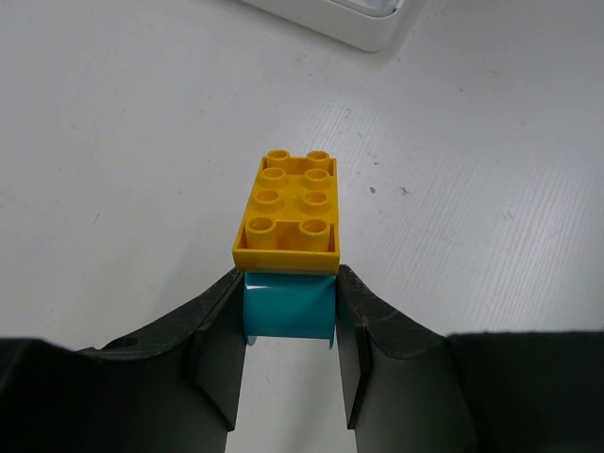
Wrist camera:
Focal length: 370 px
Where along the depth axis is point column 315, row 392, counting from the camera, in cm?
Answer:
29.1 cm
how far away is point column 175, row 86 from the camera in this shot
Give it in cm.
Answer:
35.6 cm
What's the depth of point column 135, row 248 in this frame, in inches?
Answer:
12.9 in
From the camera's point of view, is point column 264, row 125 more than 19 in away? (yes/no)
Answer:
no
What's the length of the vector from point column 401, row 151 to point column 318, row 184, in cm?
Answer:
21.5 cm
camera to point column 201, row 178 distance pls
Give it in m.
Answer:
0.335 m
